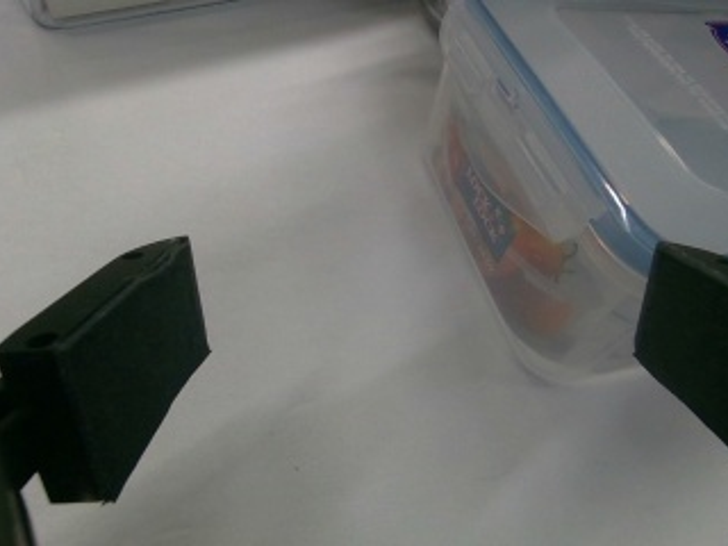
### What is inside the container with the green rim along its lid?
The rim is blue; orange items are inside.

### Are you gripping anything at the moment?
No, my fingers are wide open and don't appear to be holding anything.

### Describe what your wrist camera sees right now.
A clear plastic container with a blue-edged lid and some orange items inside sits on a white surface at the right. Two dark gripper fingers reach in from the left and right sides, and part of another clear object shows at the top left. Most of the surface between the fingers is empty.

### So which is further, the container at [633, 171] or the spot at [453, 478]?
spot at [453, 478]

